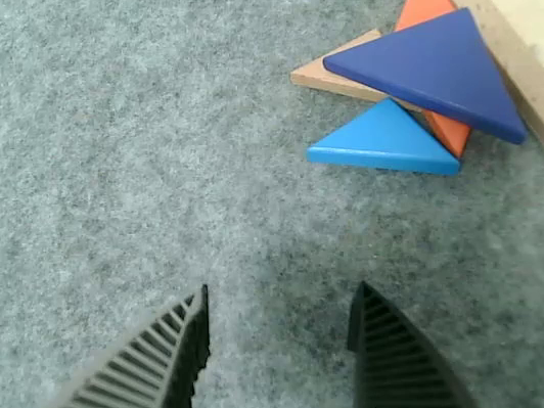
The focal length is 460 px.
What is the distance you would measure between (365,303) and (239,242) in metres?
0.050

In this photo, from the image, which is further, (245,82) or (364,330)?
(245,82)

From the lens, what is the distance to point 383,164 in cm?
14.3

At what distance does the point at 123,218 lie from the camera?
16.8 cm

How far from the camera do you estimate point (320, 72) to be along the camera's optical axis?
15.7cm

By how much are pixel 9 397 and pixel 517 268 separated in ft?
0.560

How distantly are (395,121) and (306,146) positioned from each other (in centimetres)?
3.0

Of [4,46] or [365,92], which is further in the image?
[4,46]

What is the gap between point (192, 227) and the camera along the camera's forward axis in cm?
16.1

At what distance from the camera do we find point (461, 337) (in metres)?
0.132

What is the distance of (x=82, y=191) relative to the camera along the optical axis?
0.176 meters

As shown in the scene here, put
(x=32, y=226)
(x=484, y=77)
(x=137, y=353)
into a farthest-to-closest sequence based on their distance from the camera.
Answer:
1. (x=32, y=226)
2. (x=484, y=77)
3. (x=137, y=353)

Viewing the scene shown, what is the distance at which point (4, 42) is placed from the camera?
0.686 feet

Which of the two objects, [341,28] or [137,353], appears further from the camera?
[341,28]

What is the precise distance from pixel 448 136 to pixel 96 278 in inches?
4.95

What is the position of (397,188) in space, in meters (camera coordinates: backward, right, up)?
(-0.146, 0.038, 0.005)

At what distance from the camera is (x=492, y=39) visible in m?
0.143

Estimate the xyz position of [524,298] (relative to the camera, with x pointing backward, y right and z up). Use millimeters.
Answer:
(-131, 68, -26)

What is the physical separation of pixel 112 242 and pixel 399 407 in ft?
0.378

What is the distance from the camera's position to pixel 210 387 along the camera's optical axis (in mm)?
142

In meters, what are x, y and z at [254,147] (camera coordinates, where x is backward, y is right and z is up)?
(-0.164, -0.006, 0.020)

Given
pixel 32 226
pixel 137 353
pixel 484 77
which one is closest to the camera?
pixel 137 353

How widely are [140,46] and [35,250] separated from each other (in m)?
0.091
